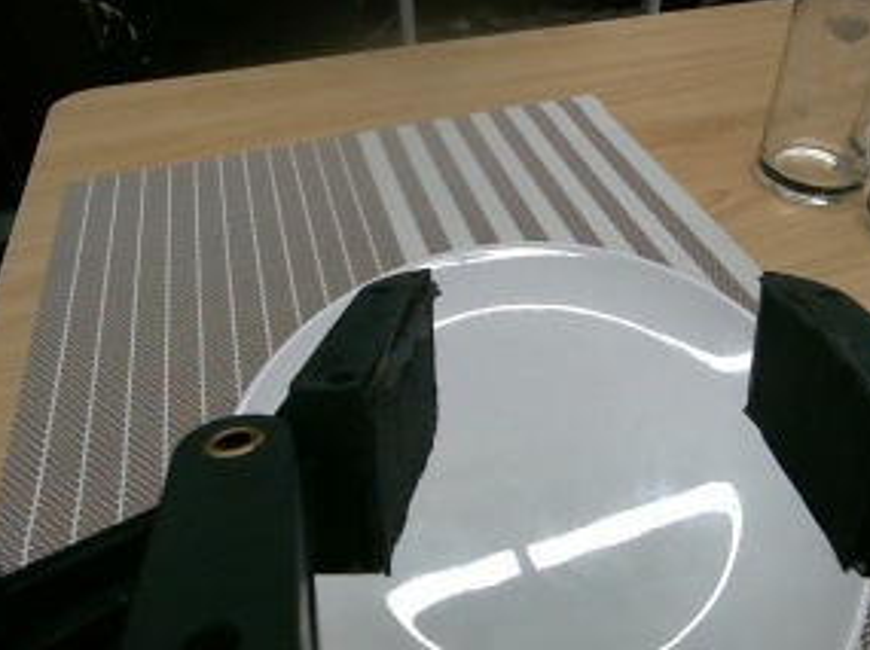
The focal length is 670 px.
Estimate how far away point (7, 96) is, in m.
1.117
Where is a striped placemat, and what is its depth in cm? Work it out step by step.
Position in the image: (209, 245)
Opposite edges: (25, 383), (653, 163)
Size in pixels = √((653 − 25)² + (383 − 163)²) = 665 px
Actual size ≈ 30.4 cm
Depth = focal length × actual size / size in pixels = 670 × 30.4 / 665 = 30.6 cm
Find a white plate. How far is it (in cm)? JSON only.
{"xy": [615, 532], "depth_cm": 20.6}
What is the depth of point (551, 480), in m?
0.218
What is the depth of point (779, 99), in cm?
33.0
